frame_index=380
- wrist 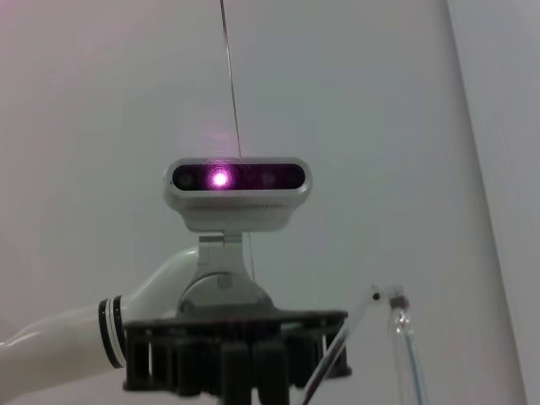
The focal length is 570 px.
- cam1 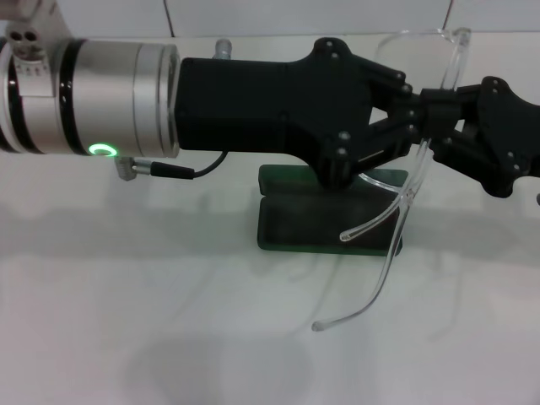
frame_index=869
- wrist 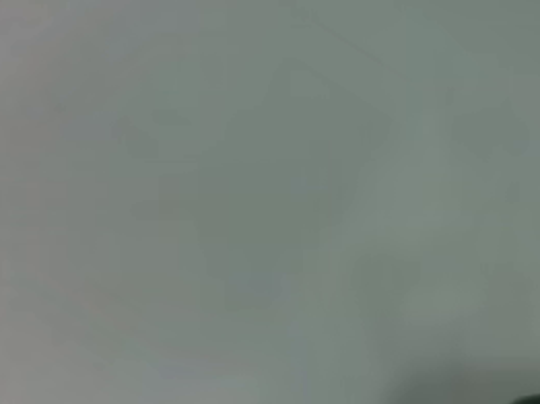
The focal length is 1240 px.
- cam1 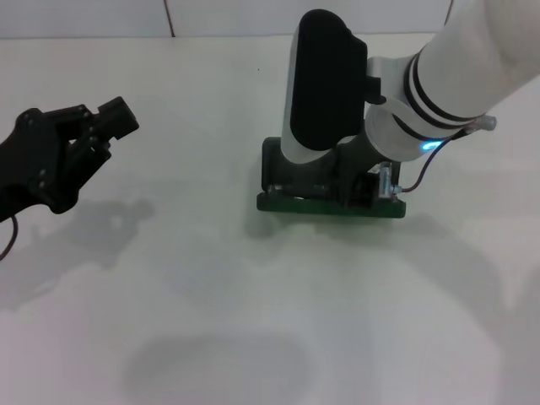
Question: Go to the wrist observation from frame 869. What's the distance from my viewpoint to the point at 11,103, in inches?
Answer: It's about 11.1 inches away.

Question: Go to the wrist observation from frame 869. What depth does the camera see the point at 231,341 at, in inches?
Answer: Its depth is about 10.7 inches.

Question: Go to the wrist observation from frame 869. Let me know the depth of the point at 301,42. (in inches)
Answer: Its depth is about 11.8 inches.

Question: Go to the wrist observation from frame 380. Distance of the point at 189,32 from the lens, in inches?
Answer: Approximately 35.6 inches.

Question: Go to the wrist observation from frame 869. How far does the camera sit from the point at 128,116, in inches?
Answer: Roughly 11.2 inches from the viewpoint.

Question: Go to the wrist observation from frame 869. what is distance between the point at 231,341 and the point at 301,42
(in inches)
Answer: approx 3.0 inches

